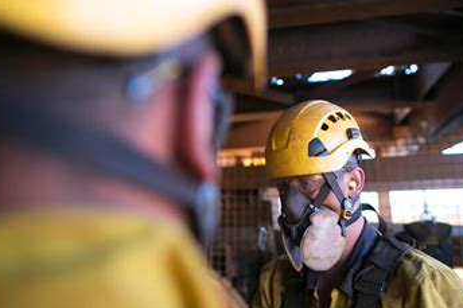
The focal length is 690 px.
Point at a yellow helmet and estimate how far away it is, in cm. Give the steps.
Pixel: (312, 140)
Edge pixels: (267, 152), (360, 129)
Span in pixels = √((360 - 267)² + (152 - 129)²) = 96 px
Physical span ≈ 23.0 cm
Distance from the camera = focal length · physical span / span in pixels = 690 · 23.0 / 96 = 165.3 cm
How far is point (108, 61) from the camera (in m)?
0.758
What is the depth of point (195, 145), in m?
0.788
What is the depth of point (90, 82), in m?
0.753
